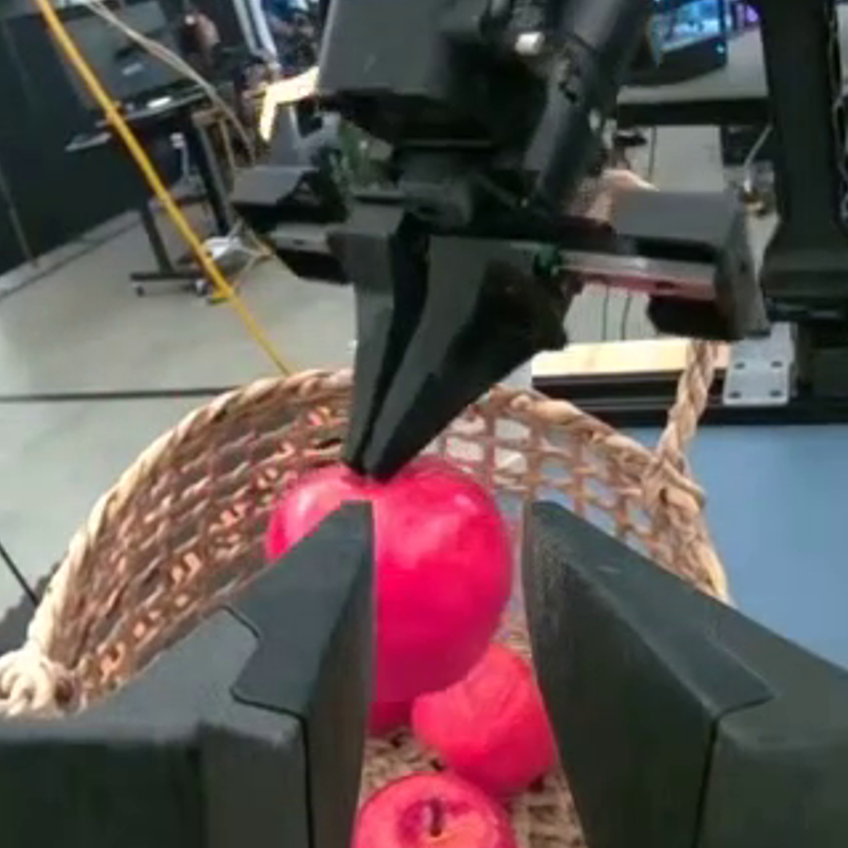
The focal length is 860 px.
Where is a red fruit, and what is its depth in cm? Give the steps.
Position in the image: (442, 530)
Edges: (333, 465), (477, 656)
Apparent size = sqrt((477 - 333)^2 + (656 - 465)^2) = 239 px
Real size: about 7.4 cm
Distance from the camera = focal length * real size / apparent size = 860 * 7.4 / 239 = 26.6 cm
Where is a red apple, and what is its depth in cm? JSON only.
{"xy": [429, 822], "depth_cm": 35.9}
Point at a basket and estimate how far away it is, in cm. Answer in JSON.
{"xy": [163, 554], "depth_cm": 41.8}
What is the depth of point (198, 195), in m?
5.211
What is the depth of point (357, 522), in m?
0.100
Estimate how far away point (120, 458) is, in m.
3.022
